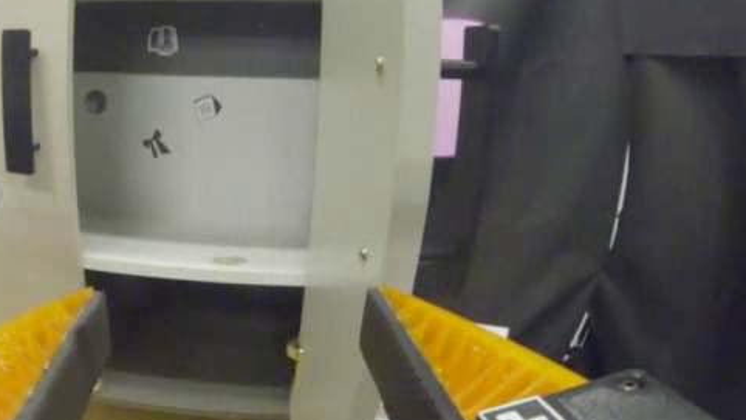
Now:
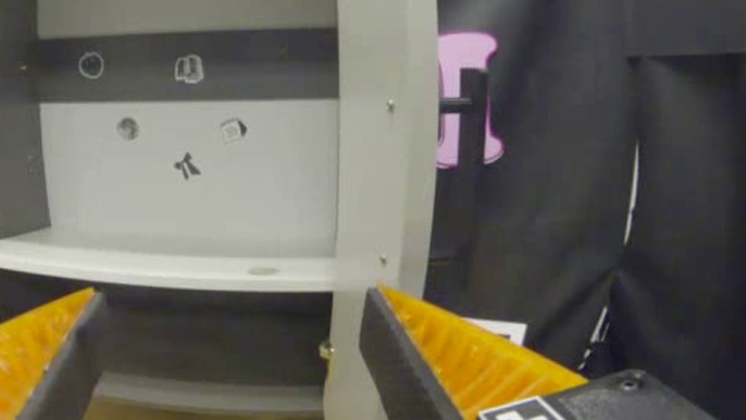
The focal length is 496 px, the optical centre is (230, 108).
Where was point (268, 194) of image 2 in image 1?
[240, 178]
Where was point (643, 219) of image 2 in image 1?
[630, 223]
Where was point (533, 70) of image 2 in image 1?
[527, 63]
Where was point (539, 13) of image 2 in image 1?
[535, 4]
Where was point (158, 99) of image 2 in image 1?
[129, 72]
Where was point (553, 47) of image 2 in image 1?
[548, 40]
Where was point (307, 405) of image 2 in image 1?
[270, 406]
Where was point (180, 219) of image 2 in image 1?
[146, 201]
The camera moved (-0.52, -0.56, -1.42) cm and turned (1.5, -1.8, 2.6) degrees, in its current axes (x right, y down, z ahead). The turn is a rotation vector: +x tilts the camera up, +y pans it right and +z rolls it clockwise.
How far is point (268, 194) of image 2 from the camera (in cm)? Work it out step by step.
Same point in image 1: (240, 178)
Lens distortion: too large to triangulate
Depth by eye: about 25.1 cm
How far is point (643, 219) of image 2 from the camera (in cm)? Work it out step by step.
Same point in image 1: (630, 223)
Lens distortion: too large to triangulate
Depth by eye: about 26.2 cm
